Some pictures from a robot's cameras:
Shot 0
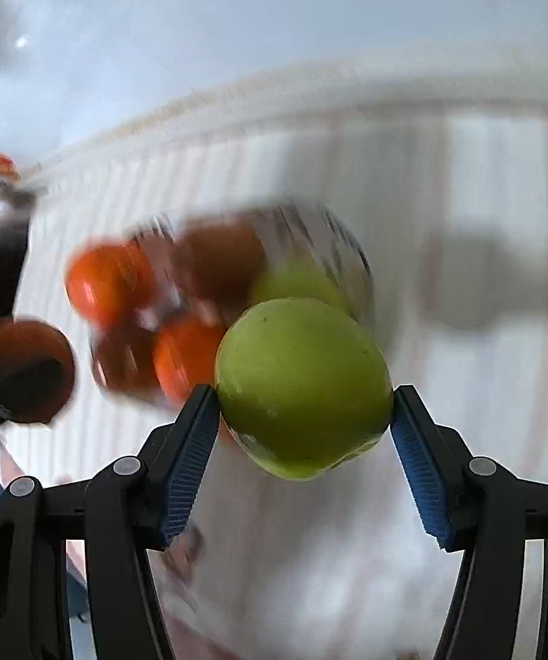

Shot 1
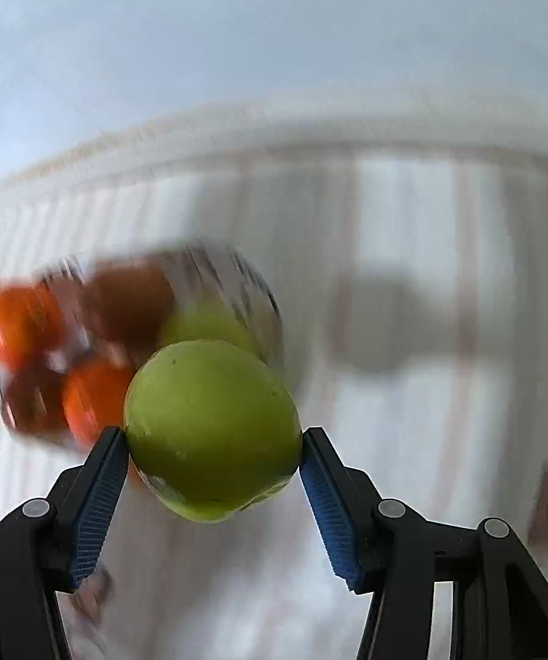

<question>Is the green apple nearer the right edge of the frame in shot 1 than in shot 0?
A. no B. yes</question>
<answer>A</answer>
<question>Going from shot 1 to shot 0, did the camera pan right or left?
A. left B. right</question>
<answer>A</answer>
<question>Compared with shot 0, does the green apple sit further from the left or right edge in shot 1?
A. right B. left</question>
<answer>A</answer>
